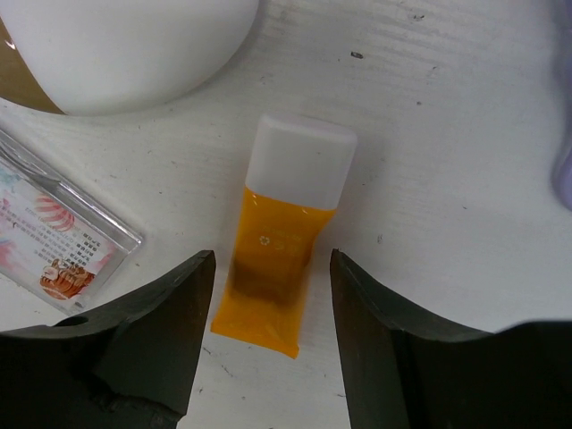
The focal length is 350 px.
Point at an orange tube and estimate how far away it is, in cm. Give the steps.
Position in the image: (261, 310)
Opposite edges: (232, 262), (307, 282)
Apparent size = sqrt((307 - 232)**2 + (282 - 262)**2) = 78 px
True size ~ 3.2 cm
Depth = focal length * true size / apparent size = 350 * 3.2 / 78 = 14.4 cm
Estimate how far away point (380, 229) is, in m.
0.149
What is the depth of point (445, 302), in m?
0.163
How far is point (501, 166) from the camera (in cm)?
13.2
